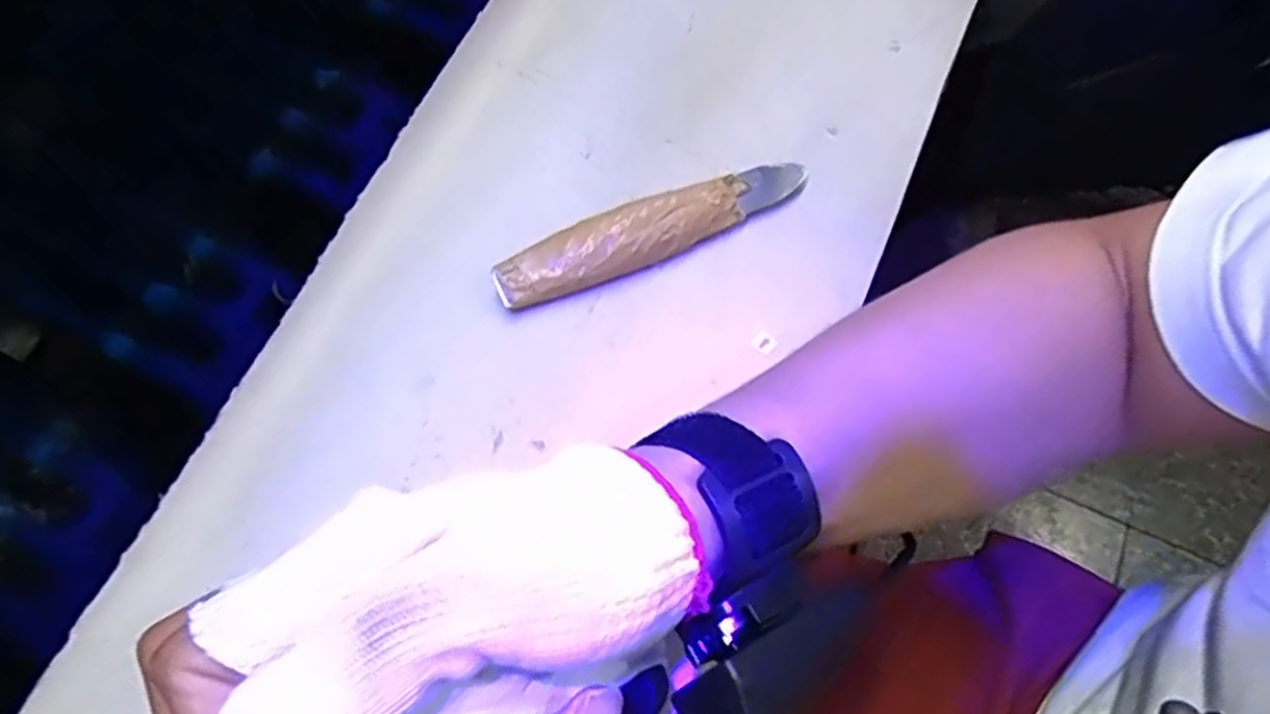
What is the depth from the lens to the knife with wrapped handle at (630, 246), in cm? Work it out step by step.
Edges: (496, 288), (806, 172)
Real span parallel to the image plane: about 16.6 cm
Span in the image = sqrt((806 - 496)^2 + (288 - 172)^2) = 331 px
Focal length: about 770 px
Distance from the camera = focal length * real span / span in the image = 770 * 16.6 / 331 = 38.6 cm
